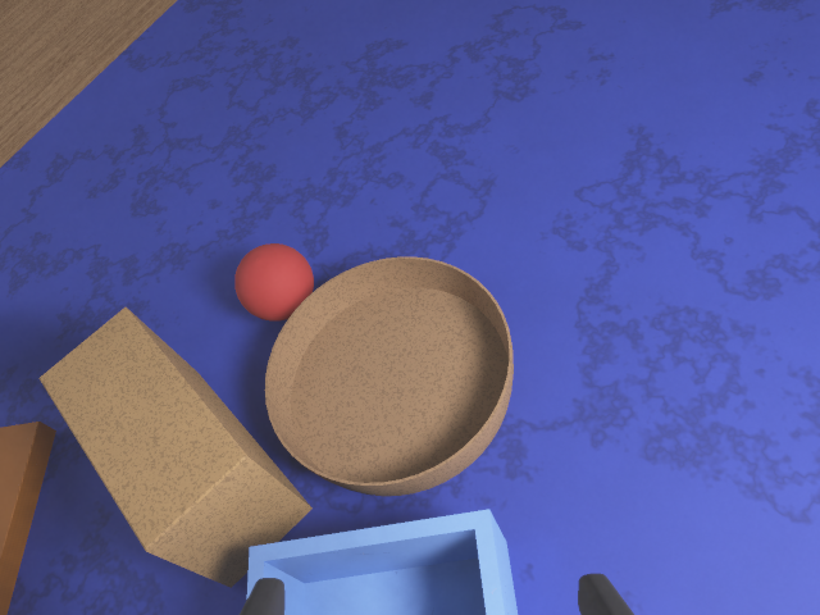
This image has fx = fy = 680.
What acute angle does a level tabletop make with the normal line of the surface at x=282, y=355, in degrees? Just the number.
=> 5
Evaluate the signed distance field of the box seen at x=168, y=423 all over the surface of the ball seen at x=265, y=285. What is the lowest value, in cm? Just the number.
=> 4
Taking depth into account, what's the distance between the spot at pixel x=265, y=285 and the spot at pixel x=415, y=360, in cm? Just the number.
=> 9
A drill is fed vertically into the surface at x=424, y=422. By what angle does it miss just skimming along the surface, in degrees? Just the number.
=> 90
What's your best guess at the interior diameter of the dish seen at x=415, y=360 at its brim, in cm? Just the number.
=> 12
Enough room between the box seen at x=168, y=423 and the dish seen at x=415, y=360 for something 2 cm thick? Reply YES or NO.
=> NO
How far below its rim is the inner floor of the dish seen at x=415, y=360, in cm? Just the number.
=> 2
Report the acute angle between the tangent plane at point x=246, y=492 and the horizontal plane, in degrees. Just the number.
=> 90
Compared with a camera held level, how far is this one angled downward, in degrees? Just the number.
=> 54
